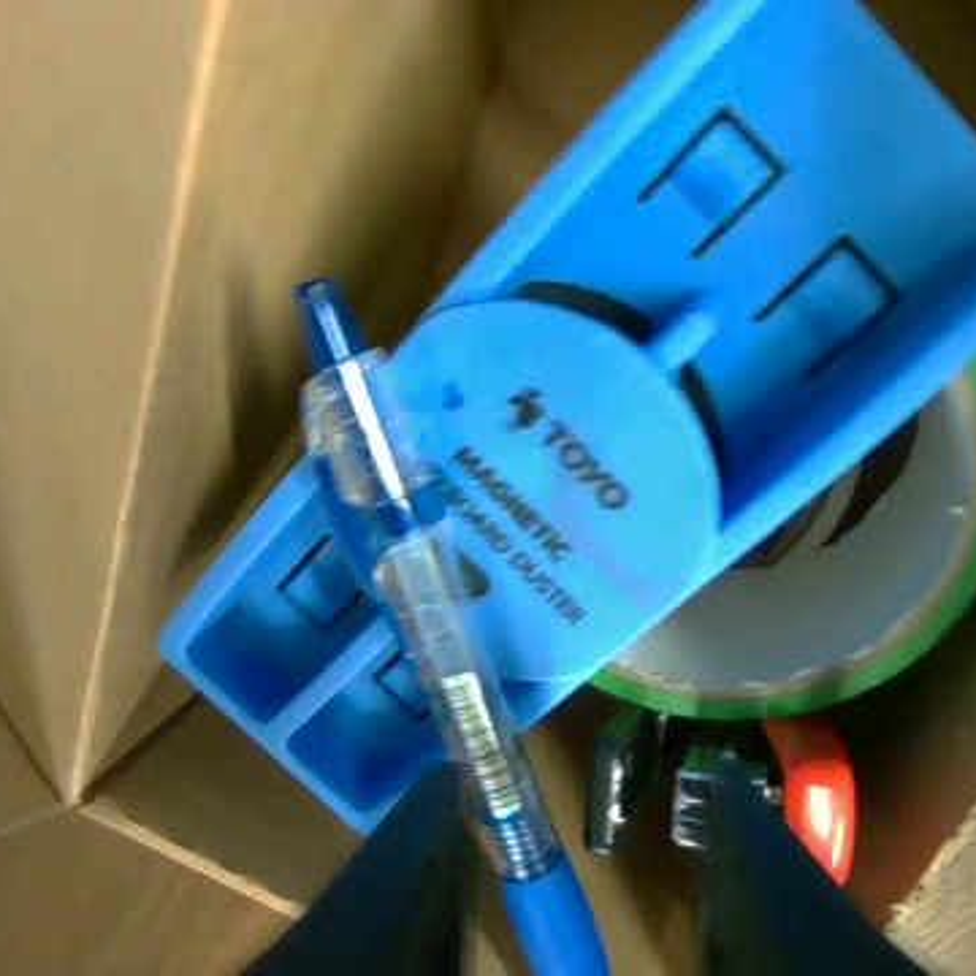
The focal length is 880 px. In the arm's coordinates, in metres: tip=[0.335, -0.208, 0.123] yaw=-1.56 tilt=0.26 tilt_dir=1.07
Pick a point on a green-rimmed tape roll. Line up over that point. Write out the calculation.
Green-rimmed tape roll: at (795, 633)
Going straight down, the gripper lands at: (639, 664)
Gap right in the picture ~ 0.021 m
Gap up in the picture ~ -0.009 m, after correcting for the viewing angle (in raw pixels, the point is above the landing spot)
Picture right, in the arm's axes = (cos(yaw), sin(yaw)) = (cos(-1.56), sin(-1.56)) = (0.011, -1.000)
Picture up, in the arm's axes = (-sin(yaw), cos(yaw)) = (1.000, 0.011)
Move = gap right * picture right + gap up * picture up = 0.021 * (0.011, -1.000) + (-0.009) * (1.000, 0.011) = (-0.009, -0.021) m
Target = tip + move = (0.335, -0.208) + (-0.009, -0.021) = (0.326, -0.229) m
Length of the move = sqrt((-0.009)**2 + (-0.021)**2) = 0.023 m
Lined up before moving (within 0.02 m)? 0.023 >= 0.02, so no
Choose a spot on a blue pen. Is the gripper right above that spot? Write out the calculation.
Blue pen: at (391, 527)
Going straight down, the gripper lands at: (639, 664)
Gap right in the picture ~ -0.032 m
Gap up in the picture ~ 0.021 m
Picture right, in the arm's axes = (cos(yaw), sin(yaw)) = (cos(-1.56), sin(-1.56)) = (0.011, -1.000)
Picture up, in the arm's axes = (-sin(yaw), cos(yaw)) = (1.000, 0.011)
Move = gap right * picture right + gap up * picture up = -0.032 * (0.011, -1.000) + 0.021 * (1.000, 0.011) = (0.021, 0.032) m
Target = tip + move = (0.335, -0.208) + (0.021, 0.032) = (0.356, -0.176) m
Length of the move = sqrt(0.021**2 + 0.032**2) = 0.038 m
Lined up (within 0.02 m)? 0.038 >= 0.02, so no
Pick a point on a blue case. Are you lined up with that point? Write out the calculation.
Blue case: at (776, 245)
Going straight down, the gripper lands at: (639, 664)
Gap right in the picture ~ 0.014 m
Gap up in the picture ~ 0.056 m
Picture right, in the arm's axes = (cos(yaw), sin(yaw)) = (cos(-1.56), sin(-1.56)) = (0.011, -1.000)
Picture up, in the arm's axes = (-sin(yaw), cos(yaw)) = (1.000, 0.011)
Move = gap right * picture right + gap up * picture up = 0.014 * (0.011, -1.000) + 0.056 * (1.000, 0.011) = (0.056, -0.013) m
Target = tip + move = (0.335, -0.208) + (0.056, -0.013) = (0.391, -0.221) m
Length of the move = sqrt(0.056**2 + (-0.013)**2) = 0.057 m
Lined up (within 0.02 m)? 0.057 >= 0.02, so no
